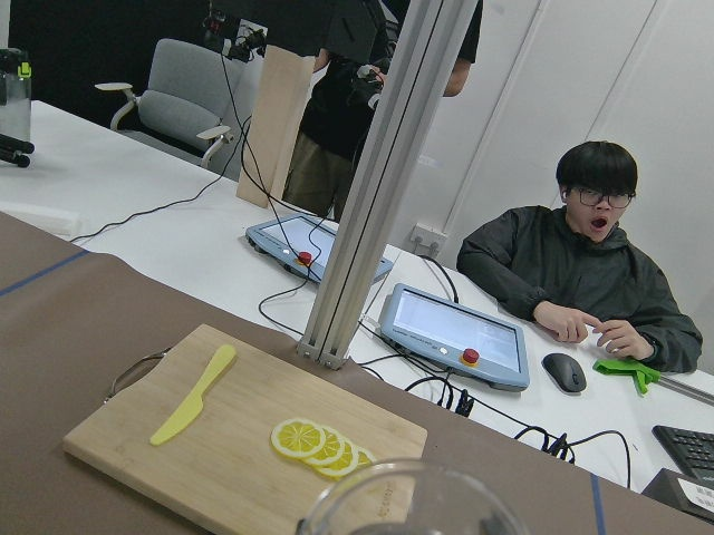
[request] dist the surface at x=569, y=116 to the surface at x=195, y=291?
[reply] 195.9 cm
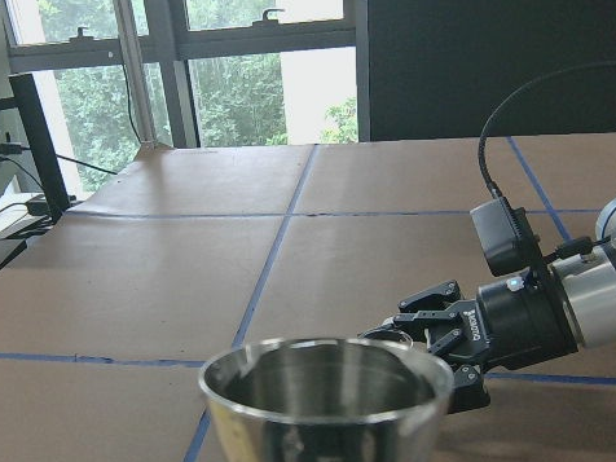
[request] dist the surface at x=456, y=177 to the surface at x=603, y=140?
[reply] 34.9 cm
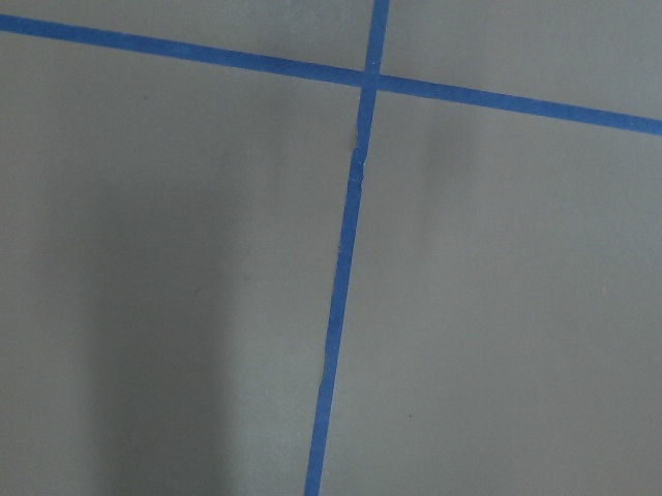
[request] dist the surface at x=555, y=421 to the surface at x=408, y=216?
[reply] 18.1 cm
